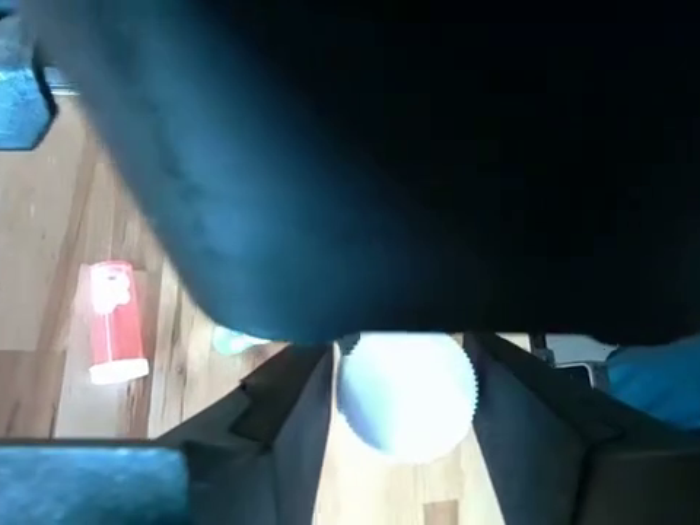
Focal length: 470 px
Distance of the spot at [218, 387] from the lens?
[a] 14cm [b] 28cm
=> [b]
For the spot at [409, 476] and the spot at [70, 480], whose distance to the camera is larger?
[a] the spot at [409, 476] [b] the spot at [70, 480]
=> [a]
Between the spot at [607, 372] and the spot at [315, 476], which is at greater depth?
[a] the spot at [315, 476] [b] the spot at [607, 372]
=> [b]
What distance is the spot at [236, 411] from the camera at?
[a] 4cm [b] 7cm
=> [b]
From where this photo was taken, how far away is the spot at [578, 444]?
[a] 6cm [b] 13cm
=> [a]
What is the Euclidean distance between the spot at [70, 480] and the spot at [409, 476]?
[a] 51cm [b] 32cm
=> [b]
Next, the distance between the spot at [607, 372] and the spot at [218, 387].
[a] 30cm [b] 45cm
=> [a]
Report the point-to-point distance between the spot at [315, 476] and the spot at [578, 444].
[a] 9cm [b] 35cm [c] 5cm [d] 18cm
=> [c]
